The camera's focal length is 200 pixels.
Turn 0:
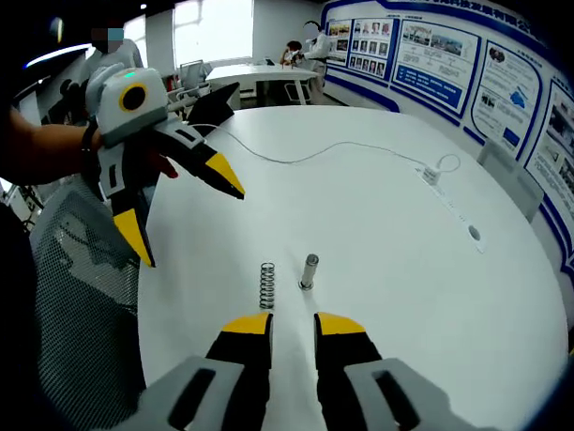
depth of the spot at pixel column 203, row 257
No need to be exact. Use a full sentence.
Seen from the camera, the spot at pixel column 203, row 257 lies at a depth of 0.23 m.

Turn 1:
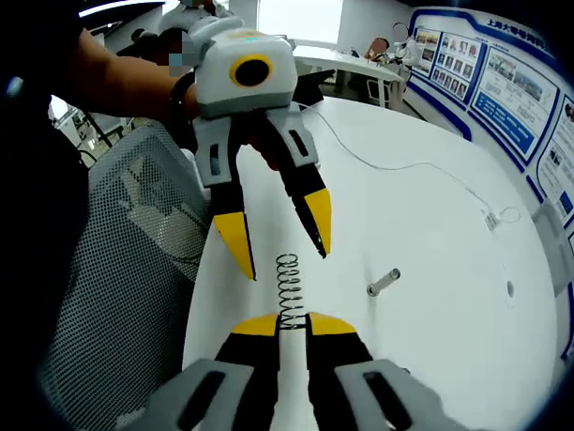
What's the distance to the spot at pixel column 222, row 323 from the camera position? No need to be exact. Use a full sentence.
The distance from the camera to the spot at pixel column 222, row 323 is 0.19 m.

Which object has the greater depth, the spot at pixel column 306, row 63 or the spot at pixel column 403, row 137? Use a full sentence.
Out of the spot at pixel column 306, row 63 and the spot at pixel column 403, row 137, the one further from the camera is the spot at pixel column 306, row 63.

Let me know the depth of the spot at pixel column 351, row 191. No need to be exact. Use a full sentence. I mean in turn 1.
The spot at pixel column 351, row 191 appears at a camera distance of 0.31 m.

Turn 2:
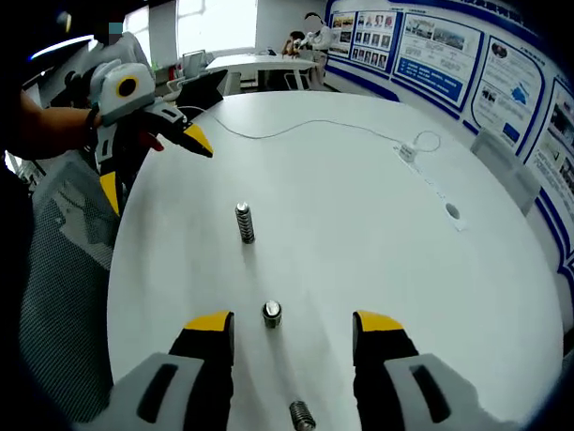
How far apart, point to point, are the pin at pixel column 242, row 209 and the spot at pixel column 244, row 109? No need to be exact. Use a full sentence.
A straight line from the pin at pixel column 242, row 209 to the spot at pixel column 244, row 109 would be 0.47 m long.

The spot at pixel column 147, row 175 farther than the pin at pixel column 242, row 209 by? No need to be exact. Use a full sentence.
From the viewpoint, the spot at pixel column 147, row 175 is farther than the pin at pixel column 242, row 209 by approximately 0.13 m.

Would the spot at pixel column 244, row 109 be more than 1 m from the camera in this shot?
No

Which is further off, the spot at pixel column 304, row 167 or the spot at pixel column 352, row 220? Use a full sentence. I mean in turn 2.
Ranking the spot at pixel column 304, row 167 and the spot at pixel column 352, row 220 by depth, the farther comes out as the spot at pixel column 304, row 167.

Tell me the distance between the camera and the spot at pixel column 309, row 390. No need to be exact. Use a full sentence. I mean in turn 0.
The distance between the lens and the spot at pixel column 309, row 390 is 0.13 m.

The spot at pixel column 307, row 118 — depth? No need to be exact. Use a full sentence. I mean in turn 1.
The distance between the lens and the spot at pixel column 307, row 118 is 0.47 m.

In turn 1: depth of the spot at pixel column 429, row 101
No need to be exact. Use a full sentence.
The depth of the spot at pixel column 429, row 101 is 2.32 m.

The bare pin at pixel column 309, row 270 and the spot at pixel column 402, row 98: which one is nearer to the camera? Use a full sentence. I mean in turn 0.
Comparing the bare pin at pixel column 309, row 270 with the spot at pixel column 402, row 98, the nearer to the camera is the bare pin at pixel column 309, row 270.

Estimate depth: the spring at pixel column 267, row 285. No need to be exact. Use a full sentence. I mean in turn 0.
The depth of the spring at pixel column 267, row 285 is 0.21 m.

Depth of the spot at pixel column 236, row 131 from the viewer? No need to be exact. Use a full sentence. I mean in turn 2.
The depth of the spot at pixel column 236, row 131 is 0.42 m.

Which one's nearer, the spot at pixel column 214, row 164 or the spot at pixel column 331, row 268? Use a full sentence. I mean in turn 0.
Of the spot at pixel column 214, row 164 and the spot at pixel column 331, row 268, nearest the camera position is the spot at pixel column 214, row 164.

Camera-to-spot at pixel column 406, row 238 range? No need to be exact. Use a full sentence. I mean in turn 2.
The distance from the camera to the spot at pixel column 406, row 238 is 0.25 m.

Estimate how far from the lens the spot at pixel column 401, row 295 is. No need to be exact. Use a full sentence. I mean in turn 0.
The camera is separated from the spot at pixel column 401, row 295 by 0.20 m.

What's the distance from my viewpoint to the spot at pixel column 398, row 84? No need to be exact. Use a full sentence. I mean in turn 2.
The spot at pixel column 398, row 84 is at a depth of 1.91 m.

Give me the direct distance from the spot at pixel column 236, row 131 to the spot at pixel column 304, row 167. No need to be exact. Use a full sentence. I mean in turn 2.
As the crow flies, the spot at pixel column 236, row 131 to the spot at pixel column 304, row 167 is 0.20 m.

